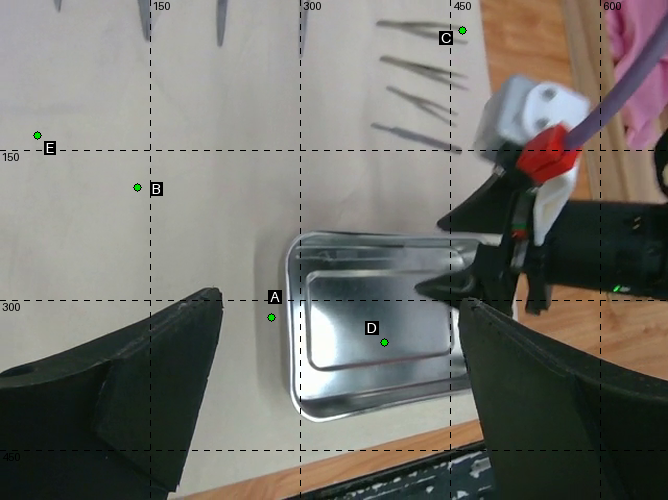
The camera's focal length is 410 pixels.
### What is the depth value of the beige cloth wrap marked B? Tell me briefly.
Approximately 33.3 centimetres.

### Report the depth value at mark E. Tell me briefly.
30.7 centimetres, roughly.

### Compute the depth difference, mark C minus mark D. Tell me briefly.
Just about 10.8 centimetres.

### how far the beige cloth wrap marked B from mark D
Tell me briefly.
It comes to 26.9 centimetres.

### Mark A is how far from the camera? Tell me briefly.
Roughly 36.6 centimetres from the viewpoint.

